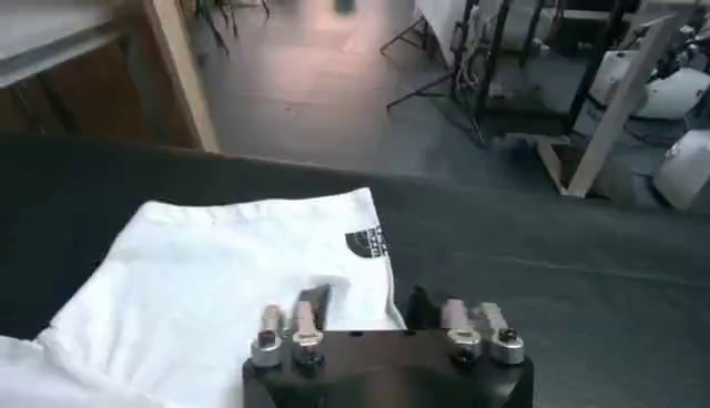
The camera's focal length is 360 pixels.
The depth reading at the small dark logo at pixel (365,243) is 24 cm.
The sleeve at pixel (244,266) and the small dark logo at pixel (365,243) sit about 8 cm from each other.
